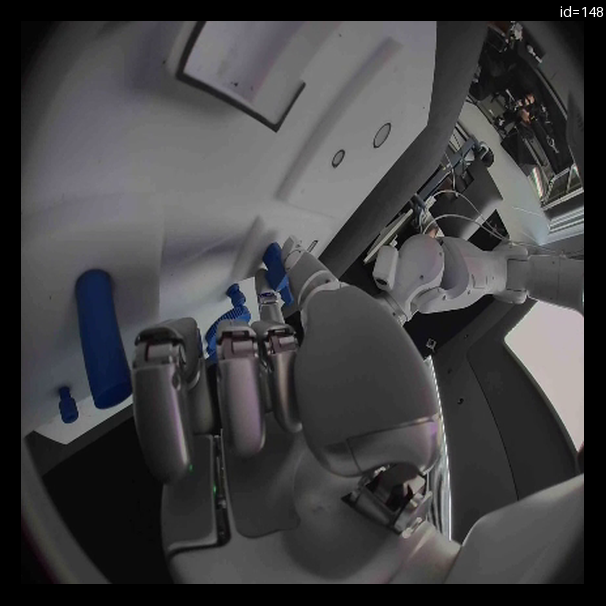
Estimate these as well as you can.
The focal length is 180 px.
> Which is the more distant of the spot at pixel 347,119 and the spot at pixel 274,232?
the spot at pixel 274,232
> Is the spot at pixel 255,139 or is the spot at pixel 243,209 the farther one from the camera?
the spot at pixel 243,209
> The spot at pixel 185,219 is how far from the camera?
7.3 cm
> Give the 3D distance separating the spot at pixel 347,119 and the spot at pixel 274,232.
8.7 cm
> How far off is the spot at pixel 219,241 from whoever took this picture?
10.4 cm
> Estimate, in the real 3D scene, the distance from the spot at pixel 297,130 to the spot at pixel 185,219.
6.9 cm
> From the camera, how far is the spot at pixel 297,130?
7.9 cm
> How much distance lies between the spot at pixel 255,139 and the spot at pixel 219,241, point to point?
5.6 cm
